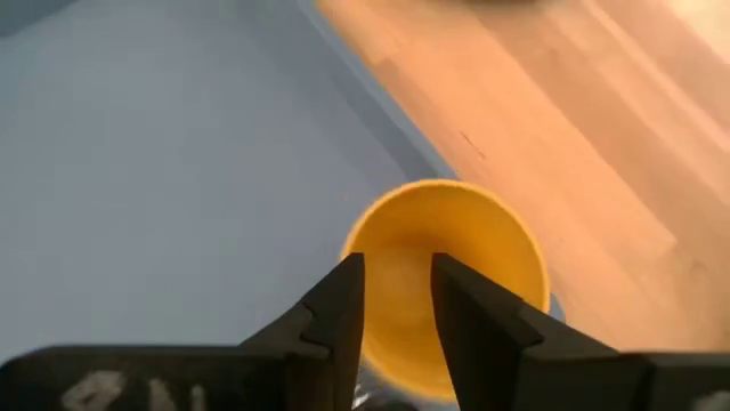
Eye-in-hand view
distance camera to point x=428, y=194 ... 14.9 centimetres
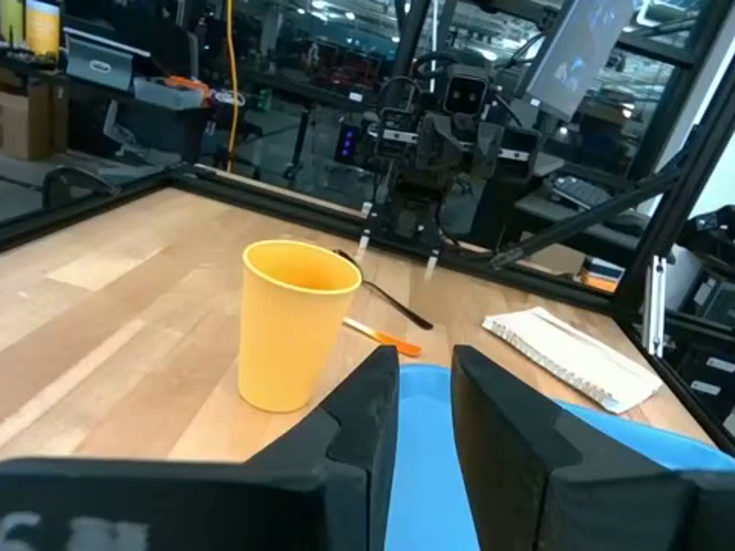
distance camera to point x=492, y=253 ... 85.7 centimetres
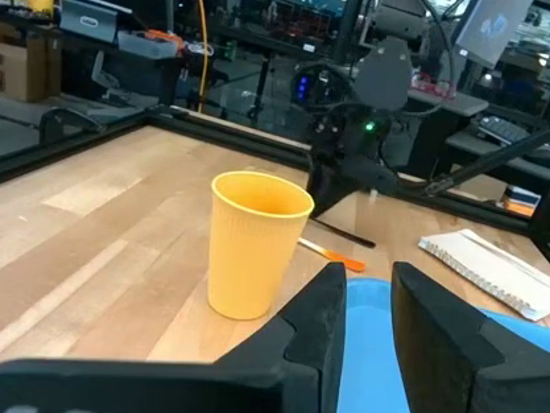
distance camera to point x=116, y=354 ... 33.0 centimetres
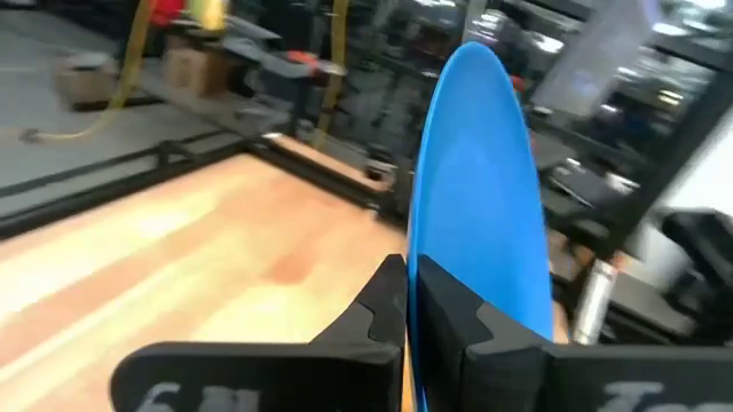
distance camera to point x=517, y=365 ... 4.1 centimetres
